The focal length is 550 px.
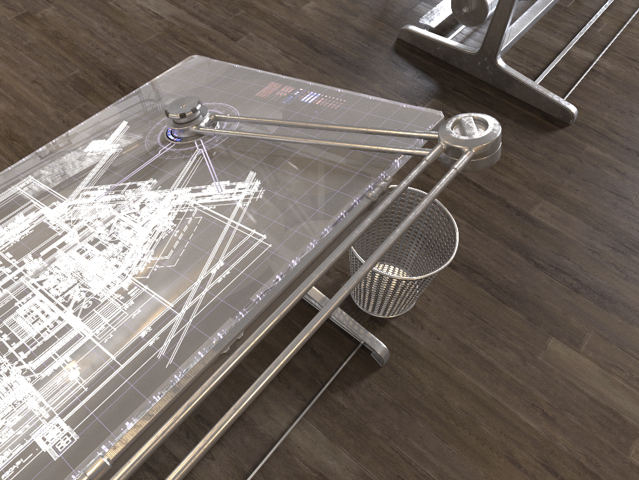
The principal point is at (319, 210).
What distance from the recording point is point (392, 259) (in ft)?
6.80

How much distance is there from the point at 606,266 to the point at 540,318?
1.27ft

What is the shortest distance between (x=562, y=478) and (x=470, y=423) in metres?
0.29

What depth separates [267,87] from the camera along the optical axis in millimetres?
1487

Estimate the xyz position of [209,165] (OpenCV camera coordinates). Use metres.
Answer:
(-0.25, -0.10, 1.26)

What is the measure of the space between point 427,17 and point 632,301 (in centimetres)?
172

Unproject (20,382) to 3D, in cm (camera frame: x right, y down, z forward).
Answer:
(-48, 28, 89)

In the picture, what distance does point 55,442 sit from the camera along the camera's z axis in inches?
31.2

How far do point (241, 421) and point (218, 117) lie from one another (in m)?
0.93

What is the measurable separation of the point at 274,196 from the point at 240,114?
37 cm

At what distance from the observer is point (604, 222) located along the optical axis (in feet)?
7.33

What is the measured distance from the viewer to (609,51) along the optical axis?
294 cm

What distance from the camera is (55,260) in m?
1.11

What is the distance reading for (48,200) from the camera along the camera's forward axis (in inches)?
50.5

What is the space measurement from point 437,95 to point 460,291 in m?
1.07

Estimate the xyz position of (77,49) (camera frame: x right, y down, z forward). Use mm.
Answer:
(-1190, -796, 2720)

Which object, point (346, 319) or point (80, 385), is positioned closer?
point (80, 385)

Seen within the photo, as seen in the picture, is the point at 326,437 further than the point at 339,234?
Yes

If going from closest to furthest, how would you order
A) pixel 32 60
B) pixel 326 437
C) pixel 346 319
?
pixel 326 437, pixel 346 319, pixel 32 60

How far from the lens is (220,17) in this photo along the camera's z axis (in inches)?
116

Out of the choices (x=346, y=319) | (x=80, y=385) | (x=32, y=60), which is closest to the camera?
(x=80, y=385)

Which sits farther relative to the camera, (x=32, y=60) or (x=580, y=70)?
(x=580, y=70)

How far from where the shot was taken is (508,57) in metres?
2.87
